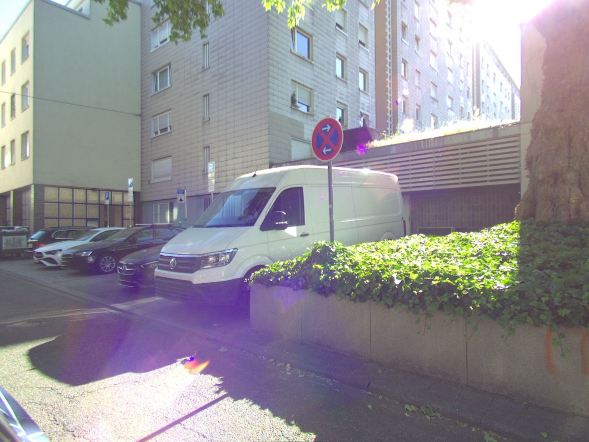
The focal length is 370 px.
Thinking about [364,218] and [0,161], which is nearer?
[364,218]

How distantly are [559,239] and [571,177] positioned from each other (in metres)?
1.50

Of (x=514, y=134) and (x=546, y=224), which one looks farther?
(x=514, y=134)

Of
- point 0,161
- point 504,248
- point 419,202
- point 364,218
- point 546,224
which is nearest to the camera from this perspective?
point 504,248

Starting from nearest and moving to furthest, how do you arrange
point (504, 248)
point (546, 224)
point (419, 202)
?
point (504, 248)
point (546, 224)
point (419, 202)

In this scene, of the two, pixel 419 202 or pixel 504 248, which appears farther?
pixel 419 202

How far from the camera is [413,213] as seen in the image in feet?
43.5

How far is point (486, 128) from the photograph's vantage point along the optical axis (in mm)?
10879

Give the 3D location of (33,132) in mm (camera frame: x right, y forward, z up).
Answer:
(-14205, 20085, 4705)

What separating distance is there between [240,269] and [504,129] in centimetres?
907

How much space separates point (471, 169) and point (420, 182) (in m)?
1.67

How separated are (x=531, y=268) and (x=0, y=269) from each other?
17.2m

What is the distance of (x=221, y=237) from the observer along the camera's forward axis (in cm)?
576

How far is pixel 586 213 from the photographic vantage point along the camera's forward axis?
564cm

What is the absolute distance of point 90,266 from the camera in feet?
37.0

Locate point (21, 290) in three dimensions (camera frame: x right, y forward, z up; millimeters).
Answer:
(-6764, 9149, -1679)

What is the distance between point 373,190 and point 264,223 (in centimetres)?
377

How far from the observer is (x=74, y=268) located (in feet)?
36.9

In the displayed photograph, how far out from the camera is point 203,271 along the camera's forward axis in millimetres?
5517

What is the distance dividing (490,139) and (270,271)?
27.6 ft

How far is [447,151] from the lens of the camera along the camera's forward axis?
38.3 feet

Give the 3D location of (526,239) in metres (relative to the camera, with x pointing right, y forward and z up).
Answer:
(3.22, 5.08, -0.25)

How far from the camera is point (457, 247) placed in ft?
15.2
